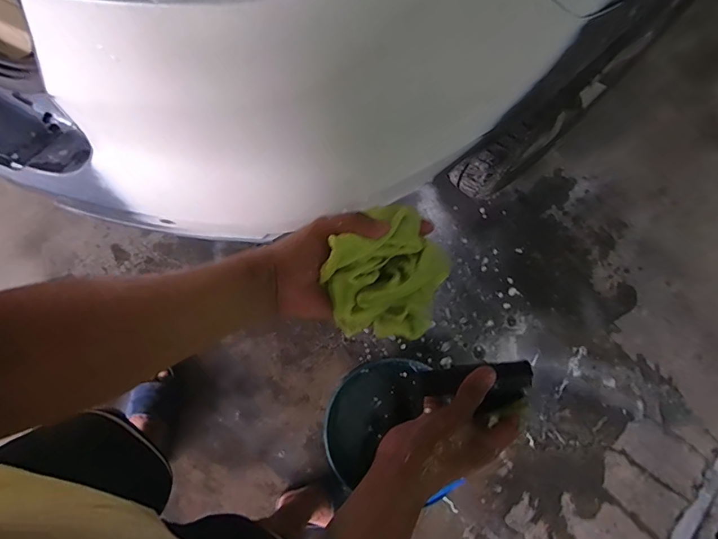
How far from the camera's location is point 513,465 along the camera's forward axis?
1202 mm

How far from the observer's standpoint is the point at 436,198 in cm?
138.4

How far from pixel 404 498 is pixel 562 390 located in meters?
1.100

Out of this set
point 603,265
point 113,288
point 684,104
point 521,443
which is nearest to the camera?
point 113,288

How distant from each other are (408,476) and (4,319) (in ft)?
1.054

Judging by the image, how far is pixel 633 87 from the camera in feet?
5.075

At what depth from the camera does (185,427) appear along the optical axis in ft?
3.878

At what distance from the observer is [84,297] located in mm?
311

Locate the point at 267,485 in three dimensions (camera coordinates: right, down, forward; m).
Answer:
(-0.253, 0.595, 1.181)

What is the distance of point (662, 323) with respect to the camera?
1.381 m

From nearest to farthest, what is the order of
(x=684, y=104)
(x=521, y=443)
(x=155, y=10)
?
(x=155, y=10), (x=521, y=443), (x=684, y=104)

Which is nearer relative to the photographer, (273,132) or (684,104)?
(273,132)

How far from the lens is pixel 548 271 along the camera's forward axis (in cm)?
132.0

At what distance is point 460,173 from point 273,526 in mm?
895

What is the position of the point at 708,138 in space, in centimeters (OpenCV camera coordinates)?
(127.3, -47.8, 155.9)

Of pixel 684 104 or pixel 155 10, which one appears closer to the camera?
pixel 155 10

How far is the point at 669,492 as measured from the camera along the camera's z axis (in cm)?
127.1

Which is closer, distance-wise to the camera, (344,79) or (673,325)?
(344,79)

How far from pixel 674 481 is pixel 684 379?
0.317 metres

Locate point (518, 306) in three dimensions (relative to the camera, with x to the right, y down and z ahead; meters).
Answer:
(0.479, 0.112, 1.283)

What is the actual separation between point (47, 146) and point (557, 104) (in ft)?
2.681

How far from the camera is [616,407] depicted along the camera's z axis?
1.275 m

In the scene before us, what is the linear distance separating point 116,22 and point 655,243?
1604 mm
